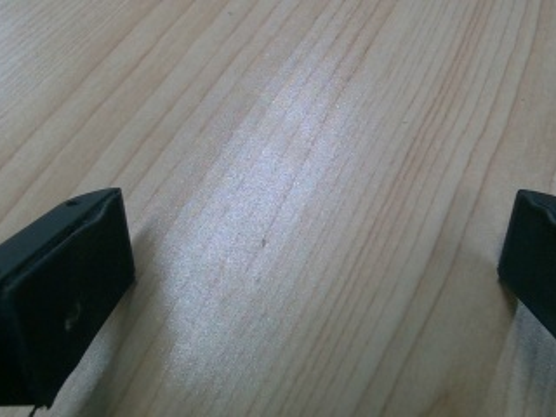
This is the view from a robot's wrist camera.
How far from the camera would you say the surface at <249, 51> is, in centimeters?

12 cm

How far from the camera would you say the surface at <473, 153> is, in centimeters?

11 cm

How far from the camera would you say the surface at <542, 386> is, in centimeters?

8 cm

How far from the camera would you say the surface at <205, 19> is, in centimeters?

13 cm

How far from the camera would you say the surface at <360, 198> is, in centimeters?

10 cm

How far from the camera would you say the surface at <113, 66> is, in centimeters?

12 cm

